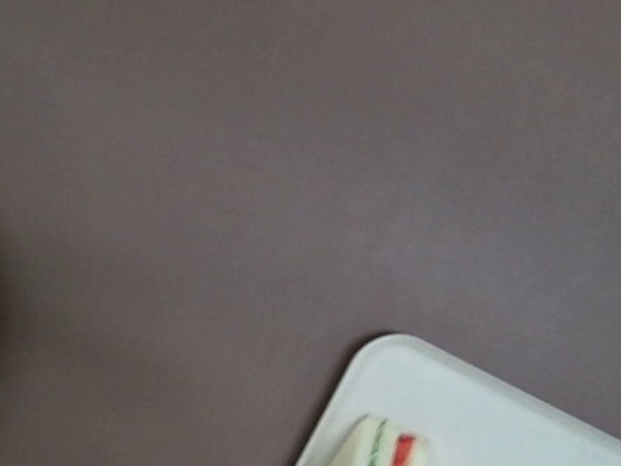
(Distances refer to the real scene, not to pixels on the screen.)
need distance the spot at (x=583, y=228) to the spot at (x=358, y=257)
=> 15.6cm
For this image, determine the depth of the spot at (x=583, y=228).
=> 50.2cm
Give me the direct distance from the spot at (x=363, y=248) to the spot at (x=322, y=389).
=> 10.0cm
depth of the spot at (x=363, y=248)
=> 48.2cm
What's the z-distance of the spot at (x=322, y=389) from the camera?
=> 47.9cm
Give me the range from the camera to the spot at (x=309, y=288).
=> 47.7cm
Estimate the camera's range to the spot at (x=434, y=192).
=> 48.8cm
